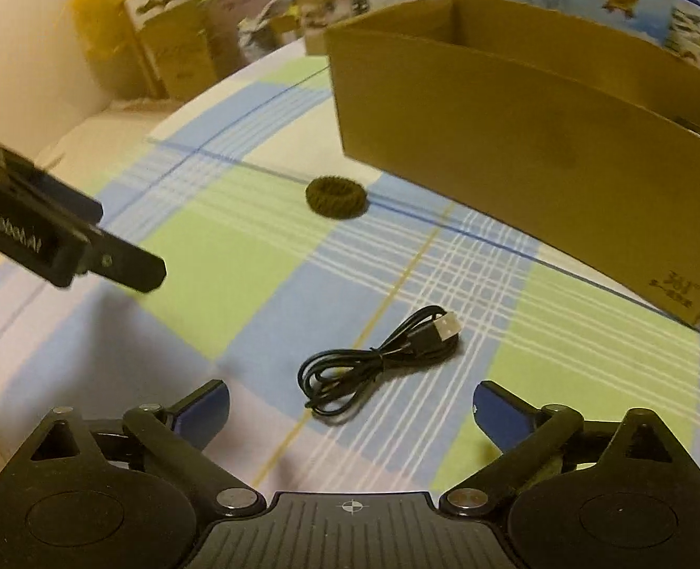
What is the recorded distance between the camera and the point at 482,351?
0.216 m

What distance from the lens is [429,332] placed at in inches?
8.02

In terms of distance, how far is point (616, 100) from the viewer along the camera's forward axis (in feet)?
0.508

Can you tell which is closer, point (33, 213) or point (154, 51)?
point (33, 213)

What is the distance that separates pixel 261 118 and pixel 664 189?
407 mm

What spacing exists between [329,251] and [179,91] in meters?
1.196

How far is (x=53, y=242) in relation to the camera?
0.102m

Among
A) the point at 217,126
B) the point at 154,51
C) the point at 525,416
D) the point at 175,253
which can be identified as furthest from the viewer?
the point at 154,51

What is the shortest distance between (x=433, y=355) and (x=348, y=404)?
0.179 feet

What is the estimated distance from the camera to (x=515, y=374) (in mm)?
204

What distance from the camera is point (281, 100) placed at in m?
0.448

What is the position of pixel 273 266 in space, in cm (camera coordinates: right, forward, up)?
(-5.4, 27.5, 1.3)

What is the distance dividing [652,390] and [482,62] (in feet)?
0.729

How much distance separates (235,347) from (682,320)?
0.305 m

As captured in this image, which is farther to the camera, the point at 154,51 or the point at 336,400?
the point at 154,51

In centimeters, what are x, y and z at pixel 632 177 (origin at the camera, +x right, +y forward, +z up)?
(16.1, 17.7, 6.2)

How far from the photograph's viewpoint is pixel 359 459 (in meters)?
0.184

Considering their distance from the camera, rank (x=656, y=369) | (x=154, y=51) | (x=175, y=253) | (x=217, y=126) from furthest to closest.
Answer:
1. (x=154, y=51)
2. (x=217, y=126)
3. (x=175, y=253)
4. (x=656, y=369)

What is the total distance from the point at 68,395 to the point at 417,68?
32.8 centimetres

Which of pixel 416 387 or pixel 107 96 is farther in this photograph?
pixel 107 96

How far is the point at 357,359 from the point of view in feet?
0.663

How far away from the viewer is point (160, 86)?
1.156 metres

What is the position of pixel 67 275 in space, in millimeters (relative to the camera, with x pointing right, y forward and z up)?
(-97, 110, 4)
